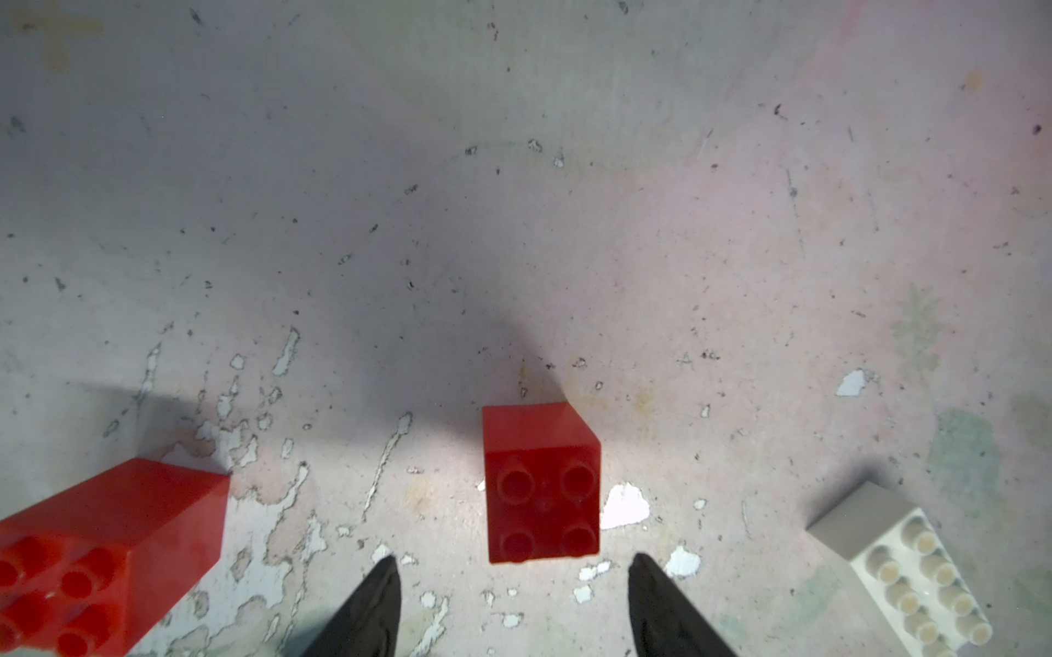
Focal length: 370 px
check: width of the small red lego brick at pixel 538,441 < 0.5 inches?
nope
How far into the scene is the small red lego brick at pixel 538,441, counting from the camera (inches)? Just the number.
4.0
